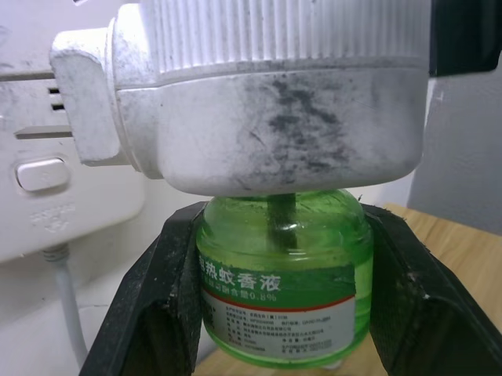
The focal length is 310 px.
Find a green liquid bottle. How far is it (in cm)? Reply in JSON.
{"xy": [284, 279], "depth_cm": 6.0}
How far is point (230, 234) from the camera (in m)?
0.065
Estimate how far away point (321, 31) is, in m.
0.049
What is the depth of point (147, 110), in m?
0.057
